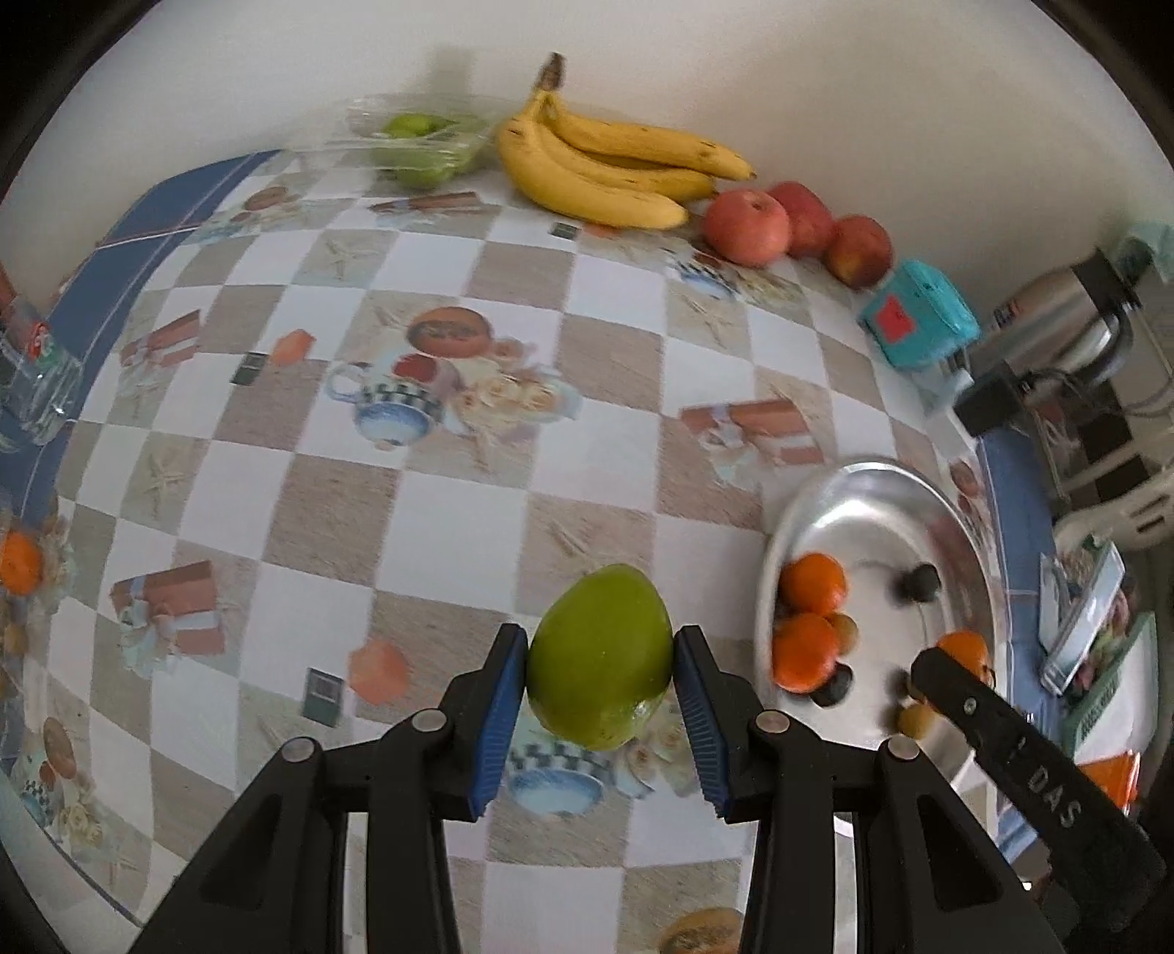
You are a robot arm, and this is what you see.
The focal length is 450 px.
* **the steel bowl depth value:** 266 mm
* **the green fruit at (601,650) grasp width:** 35 mm
* **farthest of the orange at (805,641) and the green fruit at (601,650):** the orange
